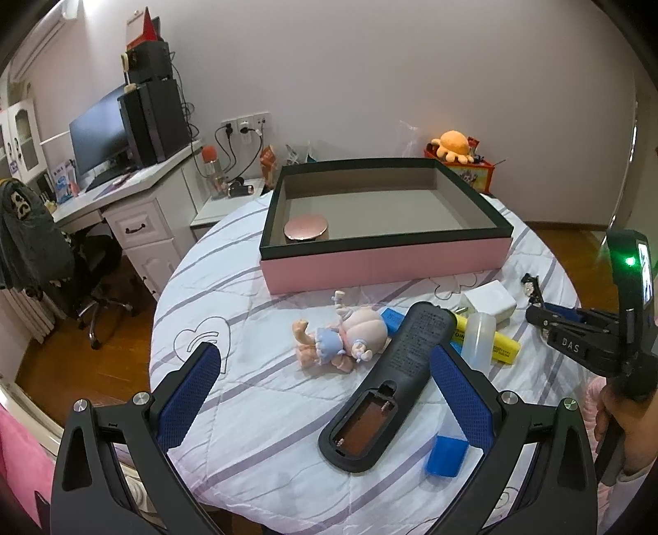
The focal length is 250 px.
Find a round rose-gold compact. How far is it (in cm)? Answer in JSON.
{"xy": [306, 227], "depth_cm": 25.7}
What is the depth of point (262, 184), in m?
1.179
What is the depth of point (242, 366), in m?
0.201
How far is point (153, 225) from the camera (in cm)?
79.7
